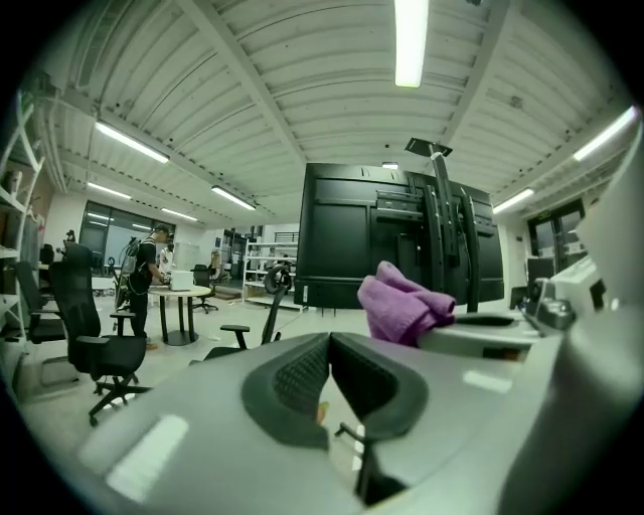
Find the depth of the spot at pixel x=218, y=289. About 4.22 m.
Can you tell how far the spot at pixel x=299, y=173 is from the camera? Roughly 2.56 m.
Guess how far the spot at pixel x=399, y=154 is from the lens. That's 1.87 m.
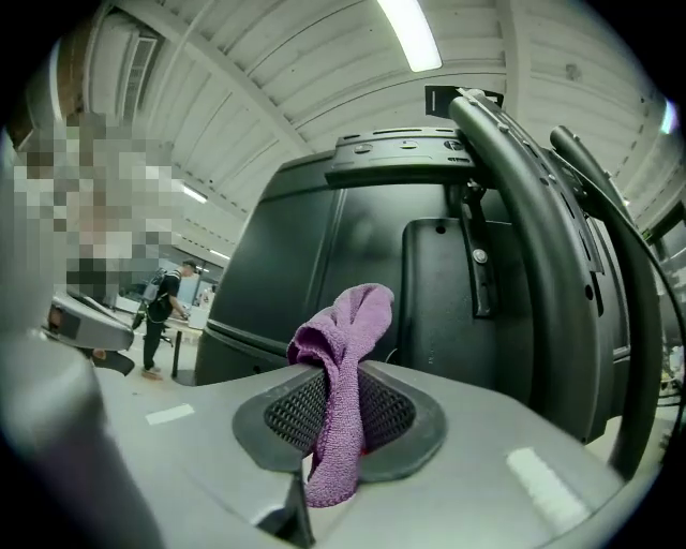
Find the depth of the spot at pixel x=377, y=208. About 0.26 m.
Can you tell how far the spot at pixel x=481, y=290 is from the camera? Roughly 0.14 m.
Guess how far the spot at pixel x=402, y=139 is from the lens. That's 0.19 m.
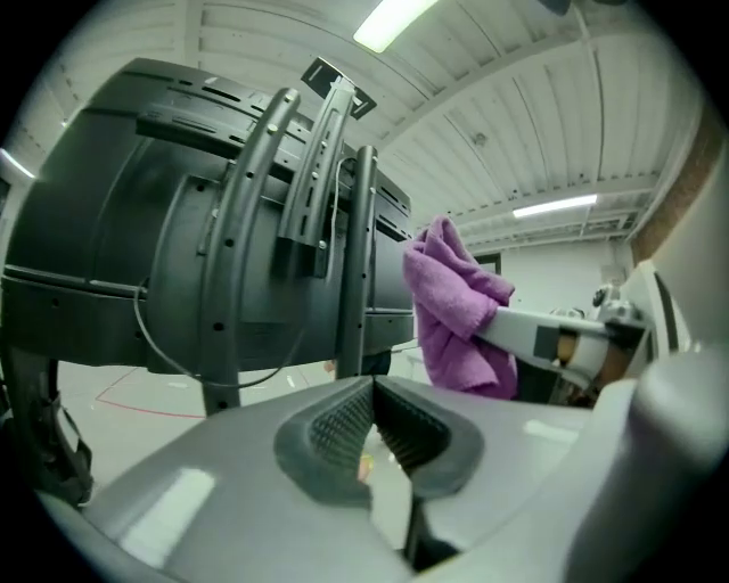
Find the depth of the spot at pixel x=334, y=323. About 0.37 m.
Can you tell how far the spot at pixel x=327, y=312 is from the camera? Roughly 0.36 m.
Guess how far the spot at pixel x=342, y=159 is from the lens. That's 0.33 m.
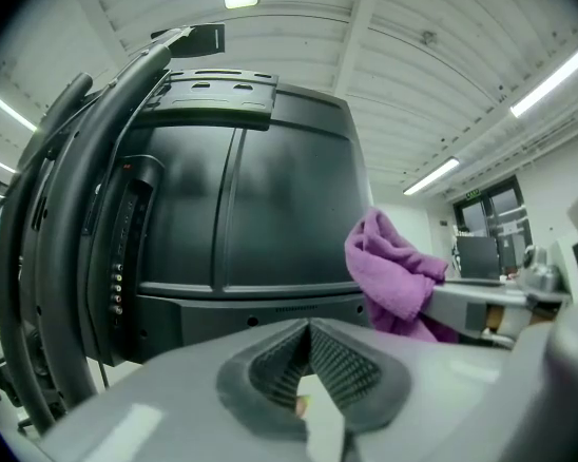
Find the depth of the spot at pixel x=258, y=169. About 0.26 m.
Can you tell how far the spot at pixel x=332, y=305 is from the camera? Roughly 0.20 m.
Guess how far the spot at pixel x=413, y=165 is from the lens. That's 2.33 m.
